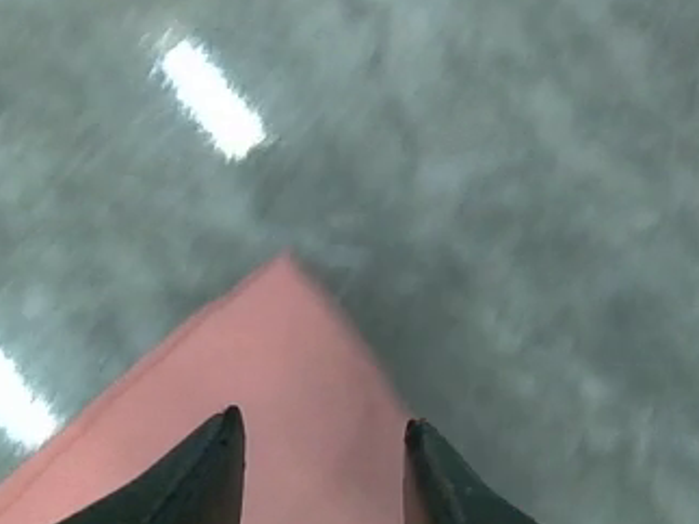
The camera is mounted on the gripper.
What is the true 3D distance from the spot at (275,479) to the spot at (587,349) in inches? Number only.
3.6

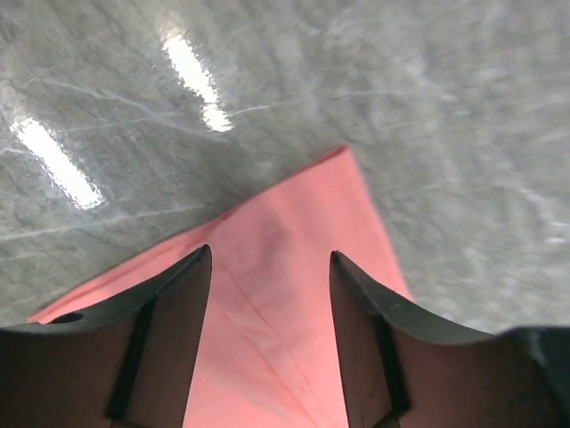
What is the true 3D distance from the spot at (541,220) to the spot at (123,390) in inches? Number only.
13.3

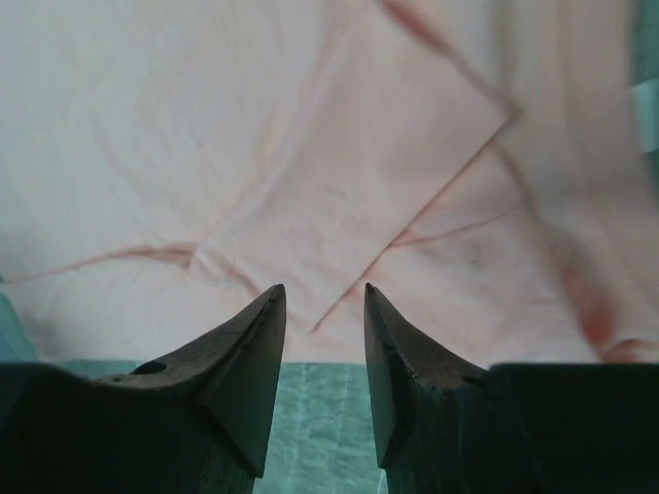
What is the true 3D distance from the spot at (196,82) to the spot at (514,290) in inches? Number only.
8.1

